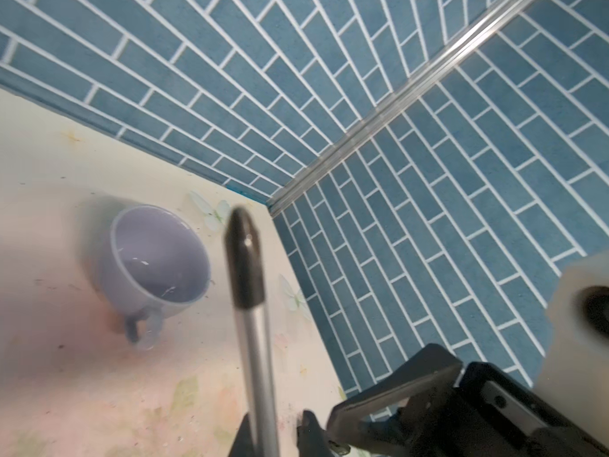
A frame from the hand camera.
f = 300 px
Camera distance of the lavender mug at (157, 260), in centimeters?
34.1 centimeters
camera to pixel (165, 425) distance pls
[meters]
0.287 meters
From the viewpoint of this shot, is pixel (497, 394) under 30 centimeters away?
yes
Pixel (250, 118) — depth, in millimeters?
588 millimeters
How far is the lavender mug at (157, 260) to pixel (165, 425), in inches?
6.5 inches
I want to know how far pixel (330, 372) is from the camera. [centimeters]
62.6 centimeters
